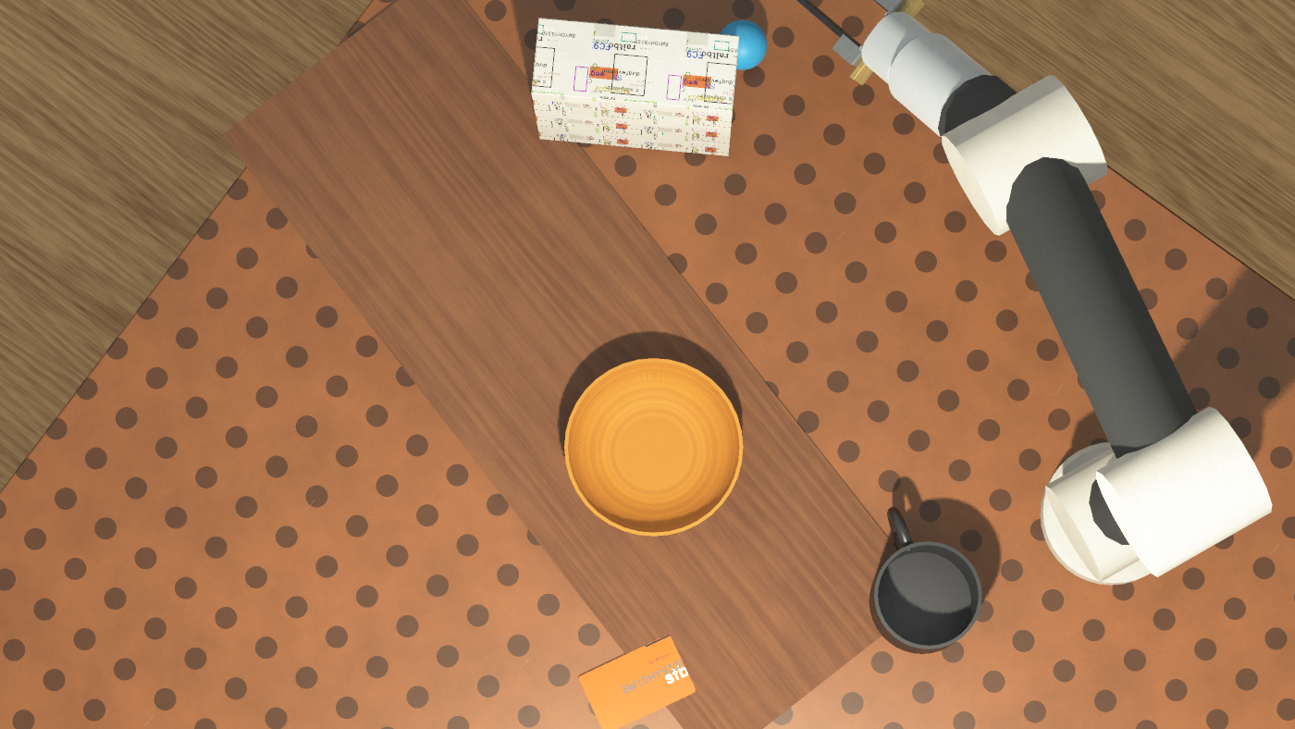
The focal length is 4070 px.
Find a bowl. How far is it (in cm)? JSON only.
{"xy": [653, 447], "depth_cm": 346.9}
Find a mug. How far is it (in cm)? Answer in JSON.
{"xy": [923, 593], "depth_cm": 345.3}
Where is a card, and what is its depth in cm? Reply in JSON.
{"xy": [637, 684], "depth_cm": 344.9}
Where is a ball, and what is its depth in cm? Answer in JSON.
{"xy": [748, 43], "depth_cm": 347.4}
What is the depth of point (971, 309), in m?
3.489
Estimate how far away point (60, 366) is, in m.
4.330
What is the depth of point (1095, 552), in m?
3.312
